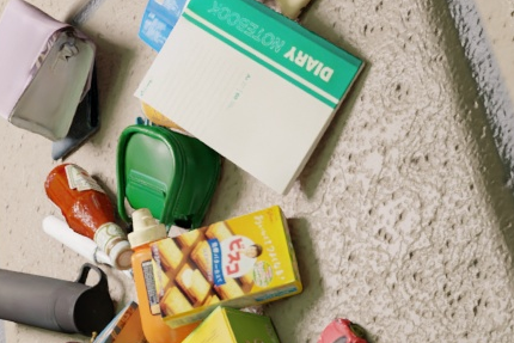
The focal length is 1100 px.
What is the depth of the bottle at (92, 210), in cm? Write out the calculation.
Edge pixels: (57, 164), (130, 268)
Physical size parallel to the image plane ≈ 15.2 cm
Size in the image = √((130 - 57)² + (268 - 164)²) = 127 px
Distance from the camera = focal length · physical size / size in the image = 1100 · 15.2 / 127 = 131.7 cm
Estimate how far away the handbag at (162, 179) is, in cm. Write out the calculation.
Edge pixels: (168, 129), (168, 228)
Physical size parallel to the image plane ≈ 11.0 cm
Size in the image = 228 - 129 = 99 px
Distance from the camera = focal length · physical size / size in the image = 1100 · 11.0 / 99 = 122.2 cm
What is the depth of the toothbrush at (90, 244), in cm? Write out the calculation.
Edge pixels: (42, 229), (129, 259)
Physical size parallel to the image plane ≈ 11.3 cm
Size in the image = √((129 - 42)² + (259 - 229)²) = 92 px
Distance from the camera = focal length · physical size / size in the image = 1100 · 11.3 / 92 = 135.1 cm
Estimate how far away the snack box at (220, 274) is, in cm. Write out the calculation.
Edge pixels: (143, 289), (293, 246)
Physical size parallel to the image plane ≈ 15.4 cm
Size in the image = √((293 - 143)² + (289 - 246)²) = 156 px
Distance from the camera = focal length · physical size / size in the image = 1100 · 15.4 / 156 = 108.6 cm
